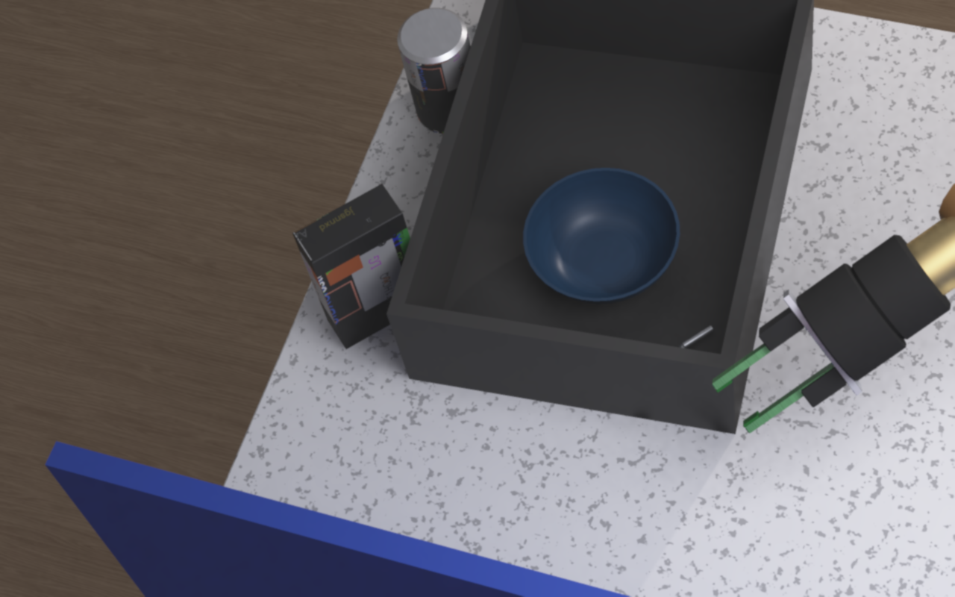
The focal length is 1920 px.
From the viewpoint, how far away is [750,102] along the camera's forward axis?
6.065 ft

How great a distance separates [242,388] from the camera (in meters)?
2.686

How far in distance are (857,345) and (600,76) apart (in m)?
0.518

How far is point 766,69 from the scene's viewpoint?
1.859 m

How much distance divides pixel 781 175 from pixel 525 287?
0.255m

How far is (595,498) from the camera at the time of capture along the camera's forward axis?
1.665 m

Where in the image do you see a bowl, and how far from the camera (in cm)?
(601, 235), 179.0 cm

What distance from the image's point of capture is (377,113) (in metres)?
2.895

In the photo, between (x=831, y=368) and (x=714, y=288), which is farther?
(x=714, y=288)

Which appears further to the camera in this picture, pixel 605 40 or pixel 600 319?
pixel 605 40

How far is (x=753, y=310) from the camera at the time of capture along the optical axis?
166.7cm

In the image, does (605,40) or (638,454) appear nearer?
(638,454)

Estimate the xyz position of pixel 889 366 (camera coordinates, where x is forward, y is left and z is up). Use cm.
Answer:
(169.1, -36.3, -6.0)

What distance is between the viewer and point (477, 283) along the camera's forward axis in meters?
1.787

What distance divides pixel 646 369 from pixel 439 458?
0.703 feet

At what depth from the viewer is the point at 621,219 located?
5.879 ft

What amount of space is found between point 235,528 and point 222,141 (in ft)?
5.196

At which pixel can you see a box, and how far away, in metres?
(356, 262), 1.673 metres

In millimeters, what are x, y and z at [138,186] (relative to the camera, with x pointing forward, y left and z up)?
(2886, 510, 169)
